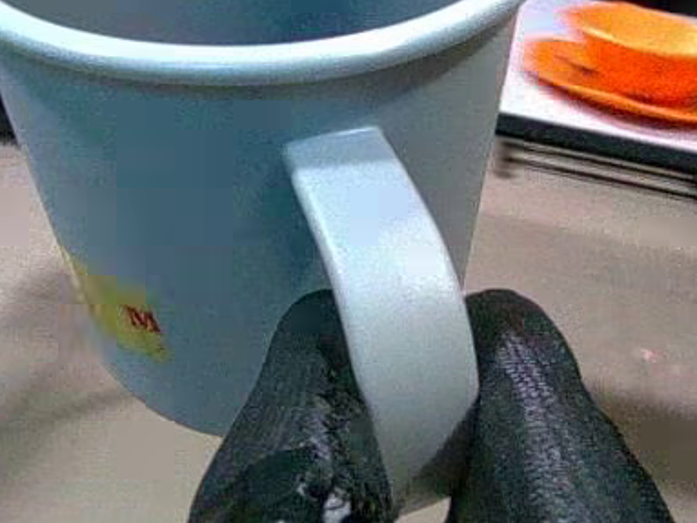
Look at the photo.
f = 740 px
### Depth-wise, how much farther is the point at (62, 157) than the point at (312, 347)?
[a] 2.4 cm
[b] 4.2 cm
[a] 2.4 cm

### How far is the point at (248, 447) from where the picture was taken?
[a] 36.2 cm
[b] 20.2 cm
[c] 6.3 cm
[d] 11.3 cm
[c] 6.3 cm

### What is the distance between the camera and the point at (441, 301)?
[a] 7.0 cm
[b] 30.1 cm
[c] 14.5 cm
[d] 3.4 cm
[a] 7.0 cm

### Quick one: depth of the point at (97, 126)?
[a] 39.4 cm
[b] 4.0 cm
[c] 8.5 cm
[d] 18.3 cm
[c] 8.5 cm

